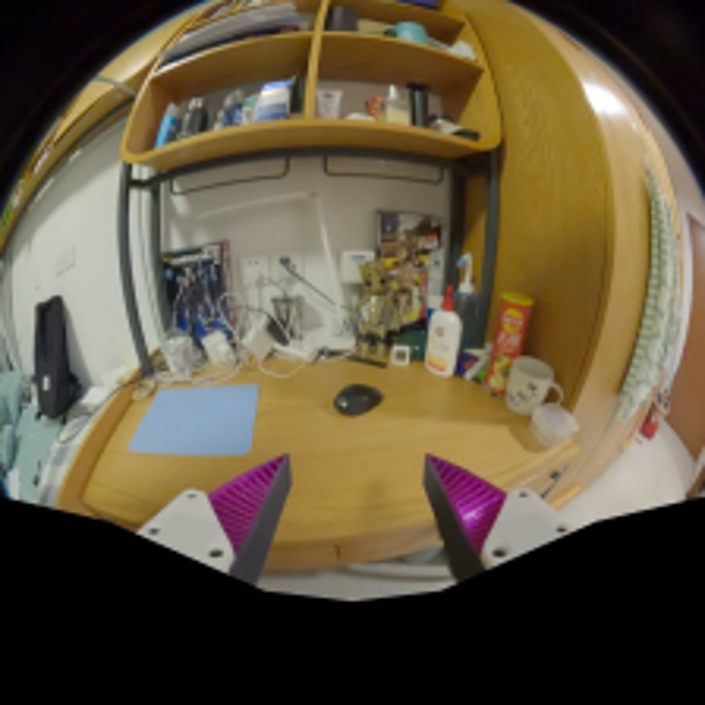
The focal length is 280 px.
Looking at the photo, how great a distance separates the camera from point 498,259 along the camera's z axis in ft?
1.90

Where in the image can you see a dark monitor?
(55,354)

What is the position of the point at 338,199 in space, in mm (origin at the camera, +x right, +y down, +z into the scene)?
(-41, -418, 678)

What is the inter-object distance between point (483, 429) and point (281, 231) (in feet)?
2.26

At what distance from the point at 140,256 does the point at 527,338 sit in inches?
42.66

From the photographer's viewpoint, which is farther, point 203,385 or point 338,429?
point 203,385

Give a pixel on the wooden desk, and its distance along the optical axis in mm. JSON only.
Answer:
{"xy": [332, 473], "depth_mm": 382}

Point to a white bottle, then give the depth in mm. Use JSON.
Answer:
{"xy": [445, 335], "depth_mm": 566}

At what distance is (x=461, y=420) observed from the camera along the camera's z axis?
1.564ft

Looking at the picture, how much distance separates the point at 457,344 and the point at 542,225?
0.33 m

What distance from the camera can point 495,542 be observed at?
64mm

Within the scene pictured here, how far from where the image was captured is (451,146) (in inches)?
17.43

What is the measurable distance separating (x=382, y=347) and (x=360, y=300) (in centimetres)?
13.9

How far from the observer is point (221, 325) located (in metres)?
0.70

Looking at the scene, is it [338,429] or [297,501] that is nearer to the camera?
[297,501]

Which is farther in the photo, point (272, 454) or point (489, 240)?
point (489, 240)

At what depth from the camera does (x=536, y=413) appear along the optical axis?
1.354 feet

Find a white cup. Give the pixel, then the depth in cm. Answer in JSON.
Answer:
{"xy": [530, 385], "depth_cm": 43.6}

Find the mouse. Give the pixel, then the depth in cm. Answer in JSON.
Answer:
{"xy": [357, 401], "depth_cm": 50.8}

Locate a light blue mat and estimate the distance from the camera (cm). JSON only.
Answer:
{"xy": [196, 420], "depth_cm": 47.3}

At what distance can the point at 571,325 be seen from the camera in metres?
0.39

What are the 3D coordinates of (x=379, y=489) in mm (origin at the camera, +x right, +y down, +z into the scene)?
(37, 194, 354)

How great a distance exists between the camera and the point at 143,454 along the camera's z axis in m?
0.37
